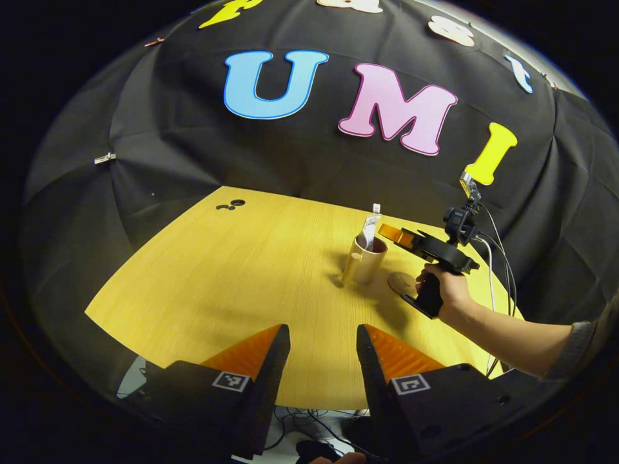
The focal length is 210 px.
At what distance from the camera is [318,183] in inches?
28.71

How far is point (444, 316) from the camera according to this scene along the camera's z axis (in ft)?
0.787

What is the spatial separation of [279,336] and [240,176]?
73.9cm

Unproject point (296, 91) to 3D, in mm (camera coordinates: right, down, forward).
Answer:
(-53, -488, 491)

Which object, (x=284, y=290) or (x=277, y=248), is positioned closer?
(x=284, y=290)

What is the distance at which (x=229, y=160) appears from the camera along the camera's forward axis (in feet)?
2.259

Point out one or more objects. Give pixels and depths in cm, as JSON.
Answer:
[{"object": "round coaster", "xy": [402, 282], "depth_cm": 45.9}, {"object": "white toothpaste tube", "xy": [369, 233], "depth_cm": 43.4}, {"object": "white toothbrush", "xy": [376, 209], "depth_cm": 44.0}, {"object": "beige cup", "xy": [365, 263], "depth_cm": 41.8}, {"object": "yellow desktop", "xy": [225, 277], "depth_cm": 40.0}]

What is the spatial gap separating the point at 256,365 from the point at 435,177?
0.788 metres

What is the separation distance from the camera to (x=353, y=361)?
27.0 cm

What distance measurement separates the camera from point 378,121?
0.536 metres

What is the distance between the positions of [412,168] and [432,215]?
25.5 cm

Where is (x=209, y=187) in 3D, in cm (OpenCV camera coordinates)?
(-41.4, -20.7, 76.2)

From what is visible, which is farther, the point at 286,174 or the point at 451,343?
the point at 286,174

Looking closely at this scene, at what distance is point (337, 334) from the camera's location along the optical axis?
0.319 m

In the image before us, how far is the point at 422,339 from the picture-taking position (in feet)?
1.025

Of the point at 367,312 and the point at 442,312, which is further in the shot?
the point at 367,312

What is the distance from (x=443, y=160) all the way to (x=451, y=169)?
5.3 centimetres

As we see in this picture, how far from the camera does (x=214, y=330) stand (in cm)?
28.6
